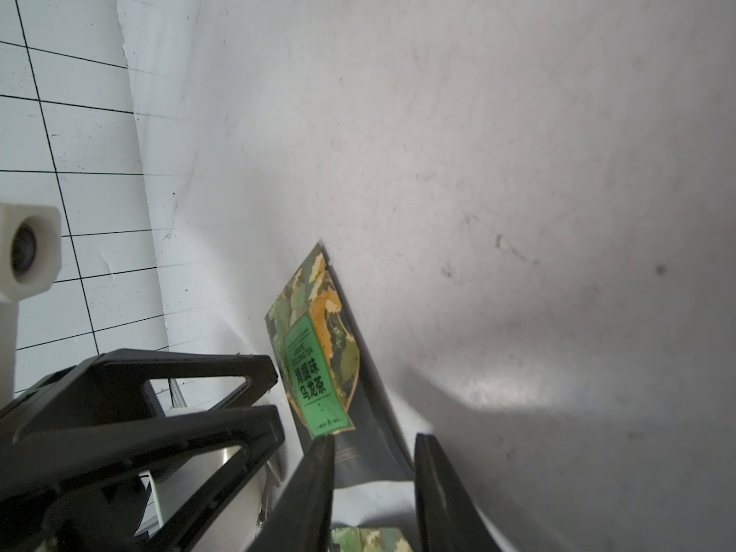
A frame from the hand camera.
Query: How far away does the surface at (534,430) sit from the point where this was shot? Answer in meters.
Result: 0.07 metres
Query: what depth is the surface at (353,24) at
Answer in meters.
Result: 0.09 metres
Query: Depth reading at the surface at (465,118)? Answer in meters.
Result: 0.07 metres
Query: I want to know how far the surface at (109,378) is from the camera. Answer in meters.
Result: 0.13 metres
